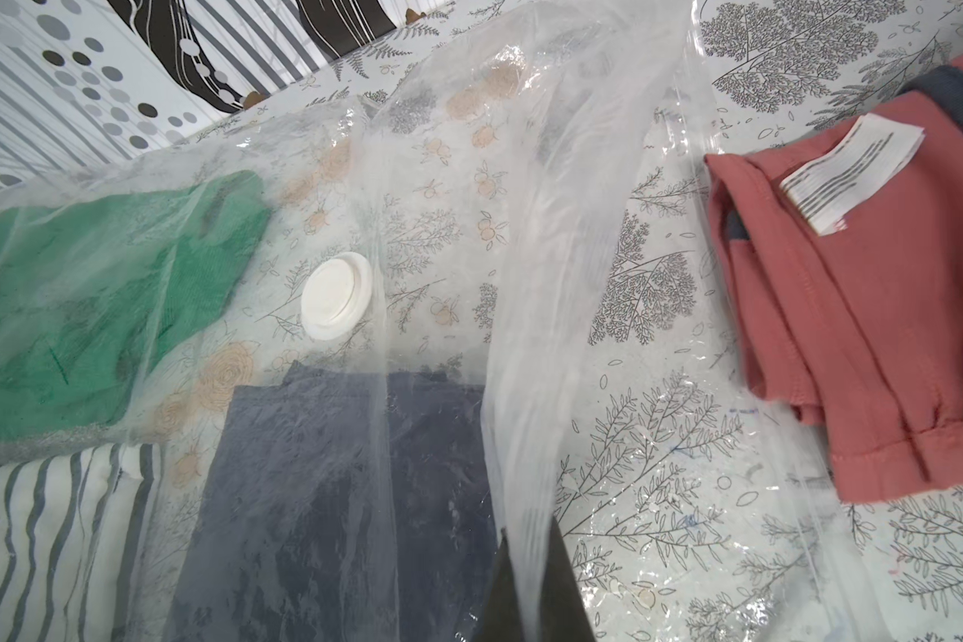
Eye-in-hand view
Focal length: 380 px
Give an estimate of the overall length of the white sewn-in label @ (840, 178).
6.7 cm

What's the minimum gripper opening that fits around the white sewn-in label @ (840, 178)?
3.0 cm

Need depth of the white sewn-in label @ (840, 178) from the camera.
19.2 cm

